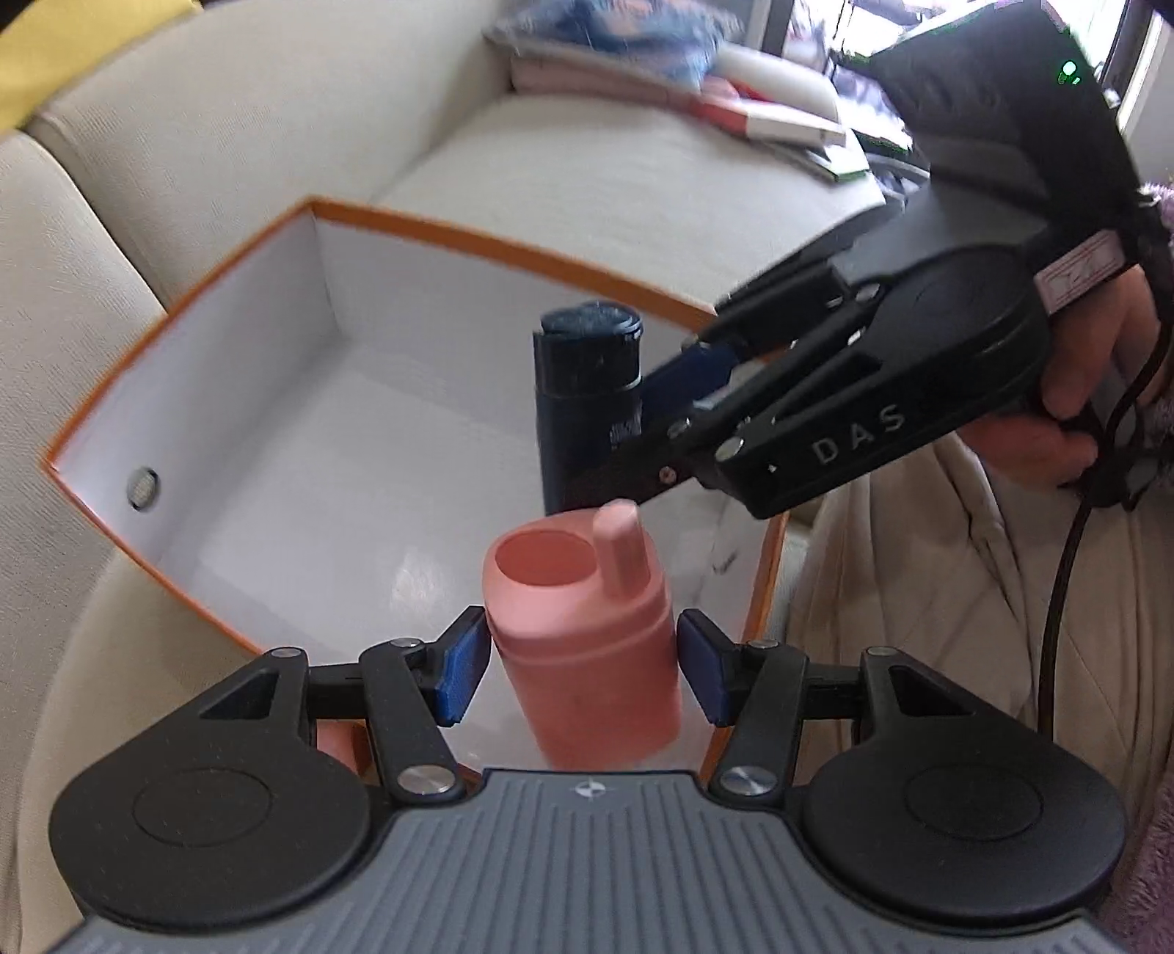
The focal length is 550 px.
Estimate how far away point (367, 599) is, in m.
0.261
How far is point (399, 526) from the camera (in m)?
0.284
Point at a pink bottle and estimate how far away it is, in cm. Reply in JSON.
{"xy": [587, 646], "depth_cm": 11.6}
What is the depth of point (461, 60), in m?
0.497
